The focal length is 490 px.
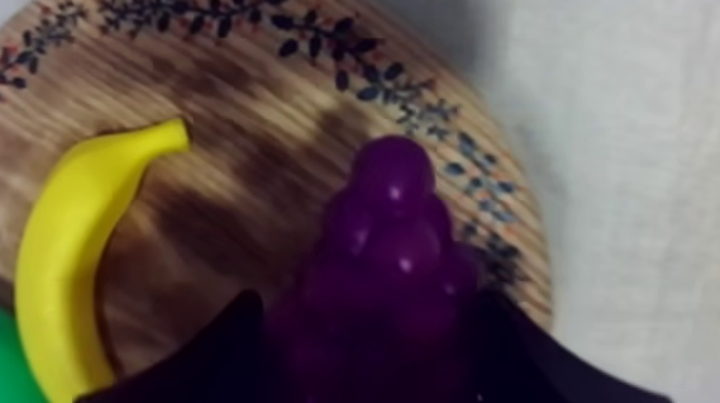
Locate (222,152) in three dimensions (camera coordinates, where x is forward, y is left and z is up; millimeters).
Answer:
(174, 50, 18)

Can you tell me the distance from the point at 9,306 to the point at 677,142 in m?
0.313

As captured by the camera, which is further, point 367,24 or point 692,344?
point 692,344

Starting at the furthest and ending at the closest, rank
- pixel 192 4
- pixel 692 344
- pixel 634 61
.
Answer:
pixel 692 344 > pixel 634 61 > pixel 192 4

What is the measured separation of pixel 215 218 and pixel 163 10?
0.080 meters

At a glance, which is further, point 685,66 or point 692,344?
point 692,344

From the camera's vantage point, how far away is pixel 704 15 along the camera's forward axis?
0.179 meters

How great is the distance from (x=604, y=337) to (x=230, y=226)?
169mm

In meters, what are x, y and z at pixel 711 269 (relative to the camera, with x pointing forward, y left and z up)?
(0.198, -0.175, -0.035)

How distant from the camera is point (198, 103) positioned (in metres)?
0.170

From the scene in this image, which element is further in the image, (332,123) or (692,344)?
(692,344)

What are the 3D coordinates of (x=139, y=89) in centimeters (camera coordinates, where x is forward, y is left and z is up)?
(16.7, 8.2, 4.1)

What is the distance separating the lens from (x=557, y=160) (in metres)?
0.185

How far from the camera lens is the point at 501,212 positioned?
0.176 m

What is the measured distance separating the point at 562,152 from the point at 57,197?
190 mm

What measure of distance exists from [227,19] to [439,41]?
0.257ft

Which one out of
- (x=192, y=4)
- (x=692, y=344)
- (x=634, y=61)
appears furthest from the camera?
(x=692, y=344)

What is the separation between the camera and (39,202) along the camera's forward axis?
0.146 metres

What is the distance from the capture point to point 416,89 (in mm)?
167

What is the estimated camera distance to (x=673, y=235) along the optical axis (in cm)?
19.4

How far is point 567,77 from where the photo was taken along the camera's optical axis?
0.593ft

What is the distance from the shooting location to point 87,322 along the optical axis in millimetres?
164

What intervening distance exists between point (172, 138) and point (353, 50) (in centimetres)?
7.0
